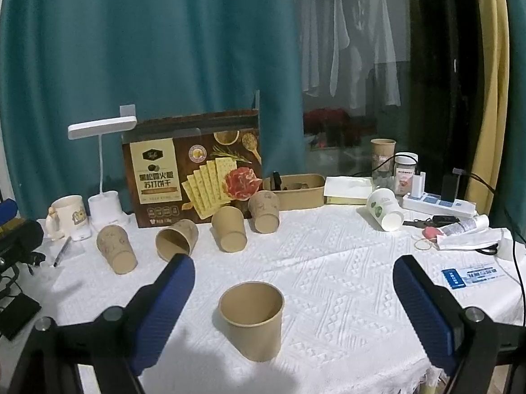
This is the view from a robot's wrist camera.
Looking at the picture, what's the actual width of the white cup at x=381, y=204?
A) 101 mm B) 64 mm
B
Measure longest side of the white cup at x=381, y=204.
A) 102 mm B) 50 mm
A
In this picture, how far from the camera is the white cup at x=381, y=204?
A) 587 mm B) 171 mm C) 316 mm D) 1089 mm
A
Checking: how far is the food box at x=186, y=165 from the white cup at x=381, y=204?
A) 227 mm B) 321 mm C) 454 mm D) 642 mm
C
